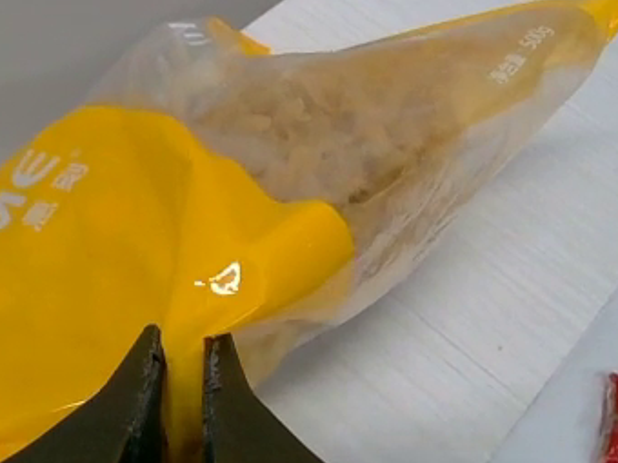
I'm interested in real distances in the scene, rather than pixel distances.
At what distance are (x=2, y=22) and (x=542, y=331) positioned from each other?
1.088 feet

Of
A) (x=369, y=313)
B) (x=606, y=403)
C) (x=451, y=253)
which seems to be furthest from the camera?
(x=606, y=403)

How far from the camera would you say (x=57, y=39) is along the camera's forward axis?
16.73 inches

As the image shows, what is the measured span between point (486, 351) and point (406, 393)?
0.037 meters

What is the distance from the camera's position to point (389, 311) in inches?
11.00

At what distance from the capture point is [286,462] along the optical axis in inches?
3.10

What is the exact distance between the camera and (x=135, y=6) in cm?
42.7

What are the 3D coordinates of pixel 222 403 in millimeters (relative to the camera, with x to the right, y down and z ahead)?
(-12, 24, 96)

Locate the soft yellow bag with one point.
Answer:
[179, 202]

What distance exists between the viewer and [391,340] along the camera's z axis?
0.275 m

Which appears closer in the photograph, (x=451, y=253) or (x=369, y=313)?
(x=369, y=313)

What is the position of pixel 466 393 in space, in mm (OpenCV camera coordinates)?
(57, 60, 269)

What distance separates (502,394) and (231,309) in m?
0.170

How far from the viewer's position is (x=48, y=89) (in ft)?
1.495

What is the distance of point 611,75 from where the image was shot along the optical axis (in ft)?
1.199

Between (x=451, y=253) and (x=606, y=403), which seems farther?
(x=606, y=403)

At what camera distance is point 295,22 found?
0.350m

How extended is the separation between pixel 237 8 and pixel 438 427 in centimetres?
30.7

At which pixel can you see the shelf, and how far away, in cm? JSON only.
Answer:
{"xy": [544, 265], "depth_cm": 30.4}
